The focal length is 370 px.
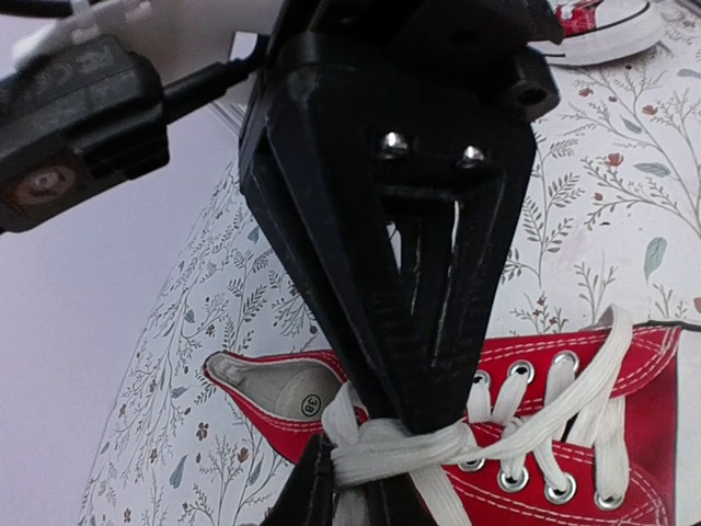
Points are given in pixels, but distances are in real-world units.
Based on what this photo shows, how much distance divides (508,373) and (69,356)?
0.484 m

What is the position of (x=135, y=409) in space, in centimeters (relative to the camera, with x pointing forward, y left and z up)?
(35.4, 24.1, -17.1)

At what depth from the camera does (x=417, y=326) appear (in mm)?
95

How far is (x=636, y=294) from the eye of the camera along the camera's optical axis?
0.138m

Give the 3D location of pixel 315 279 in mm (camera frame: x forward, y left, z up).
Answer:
(90, 8, -5)

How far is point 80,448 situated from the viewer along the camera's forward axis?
0.345 metres

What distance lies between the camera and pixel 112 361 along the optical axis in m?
0.415

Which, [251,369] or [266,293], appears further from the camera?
[266,293]

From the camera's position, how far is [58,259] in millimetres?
383

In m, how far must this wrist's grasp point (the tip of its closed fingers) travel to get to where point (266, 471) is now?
0.150

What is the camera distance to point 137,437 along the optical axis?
32.0 centimetres

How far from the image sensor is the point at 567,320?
15.6 cm

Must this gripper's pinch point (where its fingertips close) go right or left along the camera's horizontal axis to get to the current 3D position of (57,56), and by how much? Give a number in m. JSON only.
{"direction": "left", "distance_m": 0.056}

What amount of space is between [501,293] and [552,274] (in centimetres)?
3.0

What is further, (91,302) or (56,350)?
(91,302)

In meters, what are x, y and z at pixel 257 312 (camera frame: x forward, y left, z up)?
(0.312, 0.077, -0.047)

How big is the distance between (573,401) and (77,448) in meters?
0.514

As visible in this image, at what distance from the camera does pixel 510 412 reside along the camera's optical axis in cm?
10.8

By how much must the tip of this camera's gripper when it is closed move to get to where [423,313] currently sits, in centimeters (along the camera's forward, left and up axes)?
(0.3, -2.0, 3.7)

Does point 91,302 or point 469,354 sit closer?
point 469,354

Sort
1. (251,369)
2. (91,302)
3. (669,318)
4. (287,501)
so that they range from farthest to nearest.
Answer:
(91,302) > (251,369) > (669,318) > (287,501)

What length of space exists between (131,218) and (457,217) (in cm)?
51.9

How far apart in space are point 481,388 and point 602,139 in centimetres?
18.8

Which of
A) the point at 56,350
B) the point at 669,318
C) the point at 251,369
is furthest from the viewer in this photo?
the point at 56,350

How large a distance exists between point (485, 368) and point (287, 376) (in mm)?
116

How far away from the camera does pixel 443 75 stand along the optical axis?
0.080m

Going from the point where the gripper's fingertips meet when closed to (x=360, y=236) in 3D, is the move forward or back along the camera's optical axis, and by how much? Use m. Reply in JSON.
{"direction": "back", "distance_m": 0.021}
